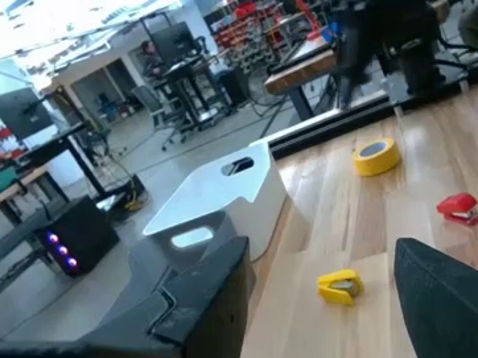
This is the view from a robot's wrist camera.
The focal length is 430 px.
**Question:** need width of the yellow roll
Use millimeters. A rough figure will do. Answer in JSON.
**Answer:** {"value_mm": 62}

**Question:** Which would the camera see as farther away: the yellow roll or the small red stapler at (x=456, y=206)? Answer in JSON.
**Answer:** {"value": "yellow roll"}

